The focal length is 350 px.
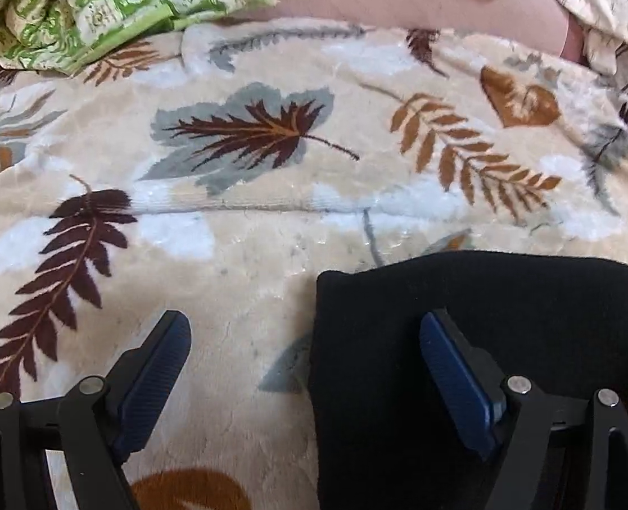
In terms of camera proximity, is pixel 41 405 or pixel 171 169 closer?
pixel 41 405

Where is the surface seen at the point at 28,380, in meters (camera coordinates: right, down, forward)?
(-0.140, 0.067, 0.120)

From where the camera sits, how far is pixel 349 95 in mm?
276

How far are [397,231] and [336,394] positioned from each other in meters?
0.113

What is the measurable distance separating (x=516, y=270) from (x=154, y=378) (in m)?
0.146

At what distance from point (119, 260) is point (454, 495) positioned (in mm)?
188

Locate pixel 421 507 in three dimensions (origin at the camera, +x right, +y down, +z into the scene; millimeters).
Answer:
(37, 87, 91)

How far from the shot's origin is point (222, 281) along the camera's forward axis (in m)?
0.169

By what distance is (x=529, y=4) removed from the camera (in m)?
0.391

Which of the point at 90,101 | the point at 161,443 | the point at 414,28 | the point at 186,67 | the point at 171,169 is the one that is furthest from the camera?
the point at 414,28

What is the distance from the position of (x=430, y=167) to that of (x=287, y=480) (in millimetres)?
219

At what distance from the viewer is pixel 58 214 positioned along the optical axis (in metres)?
0.172

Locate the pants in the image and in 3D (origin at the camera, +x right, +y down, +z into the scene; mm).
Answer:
[519, 314], at (85, 27, 125)

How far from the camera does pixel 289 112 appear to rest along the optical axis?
255 millimetres

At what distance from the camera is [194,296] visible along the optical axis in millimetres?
163

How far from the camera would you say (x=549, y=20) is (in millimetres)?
407

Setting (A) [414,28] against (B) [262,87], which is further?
(A) [414,28]

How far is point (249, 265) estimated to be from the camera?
176 mm
